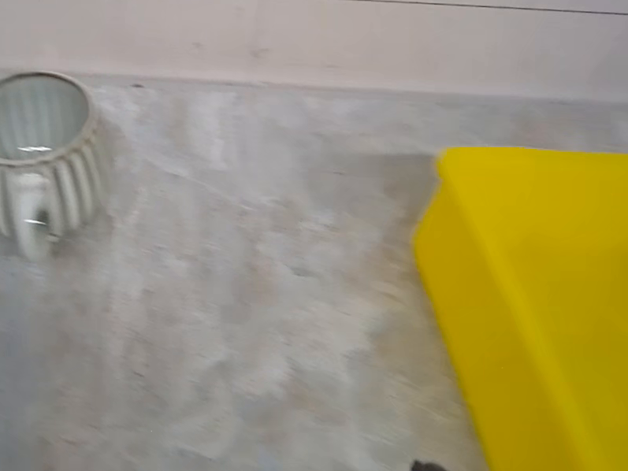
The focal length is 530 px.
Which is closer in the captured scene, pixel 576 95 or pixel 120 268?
pixel 120 268

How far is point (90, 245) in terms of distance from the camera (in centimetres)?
32.9

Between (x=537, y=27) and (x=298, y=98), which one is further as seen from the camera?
(x=537, y=27)

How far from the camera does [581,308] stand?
0.394 meters

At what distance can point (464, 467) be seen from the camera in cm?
31.2

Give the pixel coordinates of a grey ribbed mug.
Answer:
(31, 160)

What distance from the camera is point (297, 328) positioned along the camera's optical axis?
0.334 meters

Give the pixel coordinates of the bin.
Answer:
(574, 160)

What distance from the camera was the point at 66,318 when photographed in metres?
0.295

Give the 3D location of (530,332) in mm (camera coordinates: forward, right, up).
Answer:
(277, 89, -38)

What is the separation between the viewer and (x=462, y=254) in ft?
1.096

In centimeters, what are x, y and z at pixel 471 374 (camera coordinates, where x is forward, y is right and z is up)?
(32.7, 7.7, -6.7)

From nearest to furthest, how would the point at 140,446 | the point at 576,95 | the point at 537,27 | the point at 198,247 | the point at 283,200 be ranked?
the point at 140,446 < the point at 198,247 < the point at 283,200 < the point at 537,27 < the point at 576,95

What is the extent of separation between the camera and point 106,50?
0.439 meters

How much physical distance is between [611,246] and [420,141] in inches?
5.63

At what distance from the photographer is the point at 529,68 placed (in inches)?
21.64

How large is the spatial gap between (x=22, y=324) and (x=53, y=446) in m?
0.070

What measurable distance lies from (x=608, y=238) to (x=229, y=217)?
246mm

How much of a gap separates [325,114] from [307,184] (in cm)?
9.0
